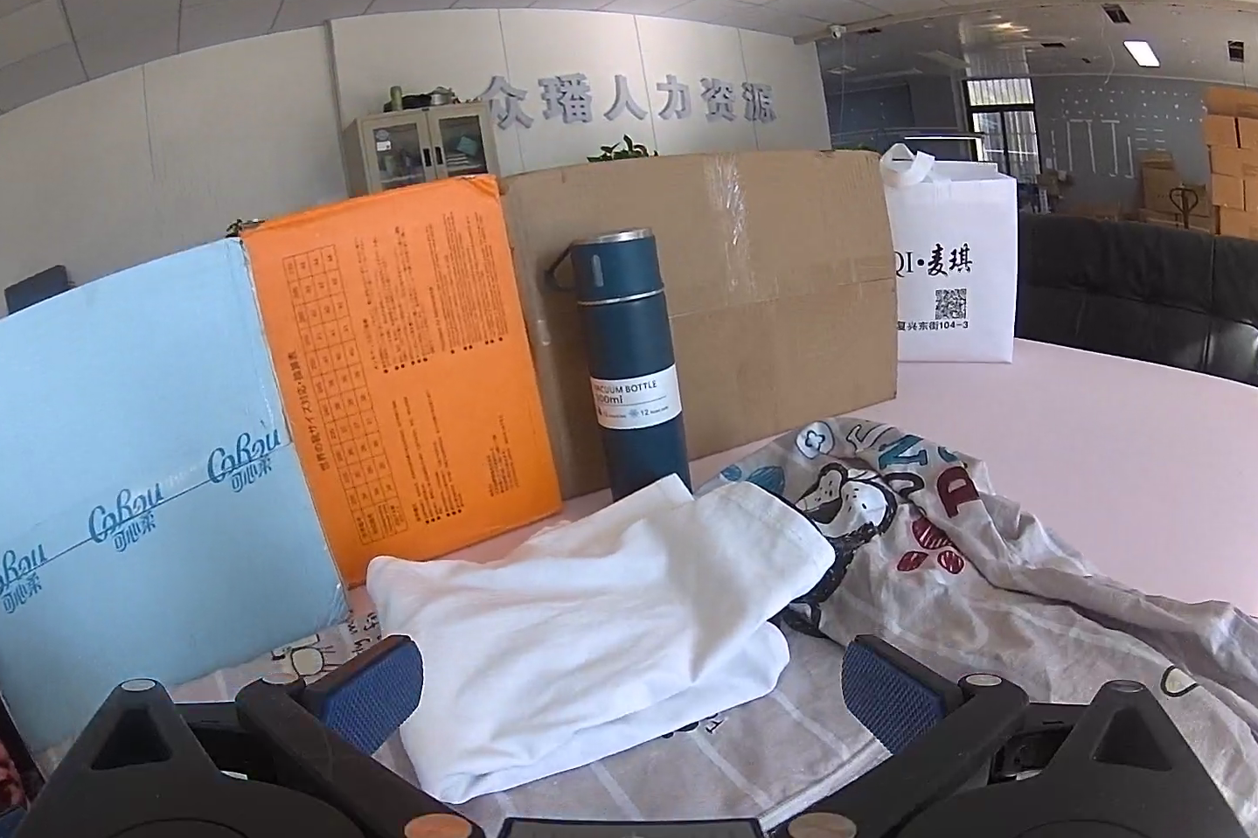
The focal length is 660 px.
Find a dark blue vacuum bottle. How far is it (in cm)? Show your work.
Pixel: (633, 358)
Edges: (588, 371), (674, 356)
Apparent size = √((674 − 588)² + (371 − 356)²) = 87 px
Actual size ≈ 6.6 cm
Depth = focal length × actual size ÷ apparent size = 660 × 6.6 ÷ 87 = 50.1 cm
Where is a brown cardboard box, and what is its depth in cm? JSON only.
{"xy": [772, 271], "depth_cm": 59.5}
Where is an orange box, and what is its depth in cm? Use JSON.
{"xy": [406, 375], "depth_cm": 47.0}
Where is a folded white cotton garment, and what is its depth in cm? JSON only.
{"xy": [597, 654], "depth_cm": 31.2}
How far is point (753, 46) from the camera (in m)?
4.90
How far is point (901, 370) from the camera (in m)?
0.80
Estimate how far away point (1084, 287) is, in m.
1.42
